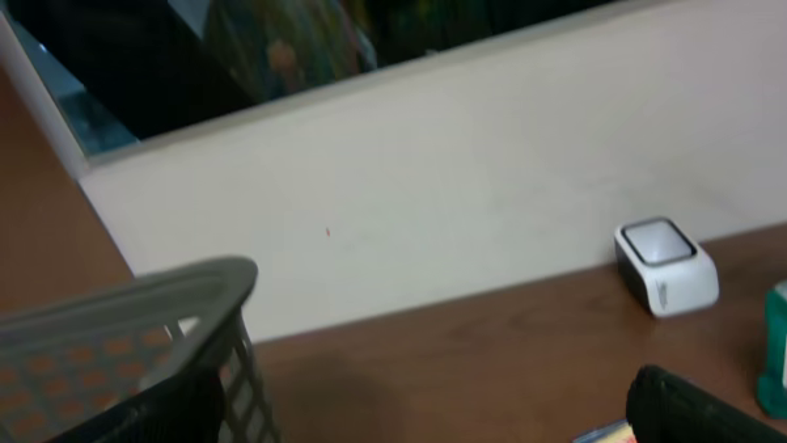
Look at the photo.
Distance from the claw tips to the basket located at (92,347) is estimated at 36.9 centimetres.
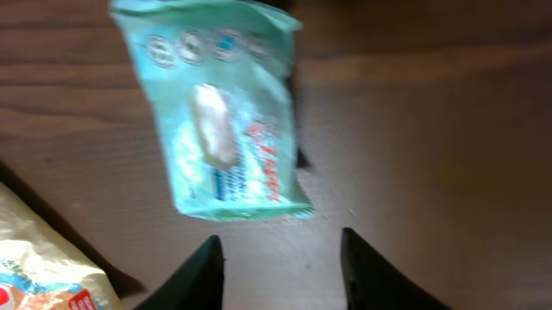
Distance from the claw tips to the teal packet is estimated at 8.5 centimetres.
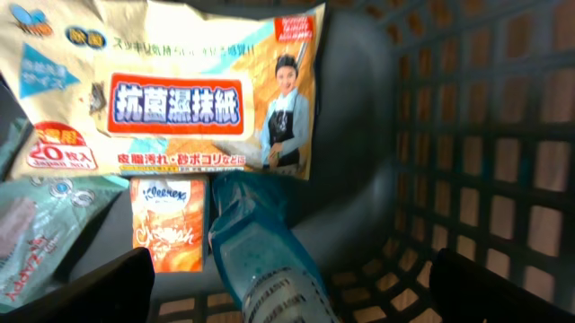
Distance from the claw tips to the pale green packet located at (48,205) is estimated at 19.3 centimetres.
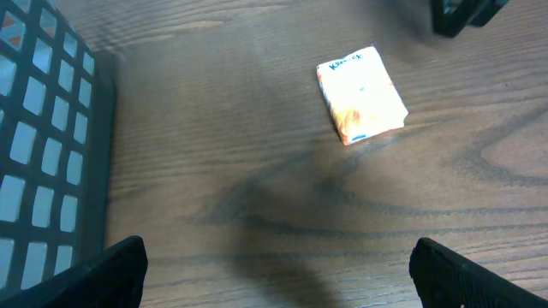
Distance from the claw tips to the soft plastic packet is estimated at 17.3 centimetres.
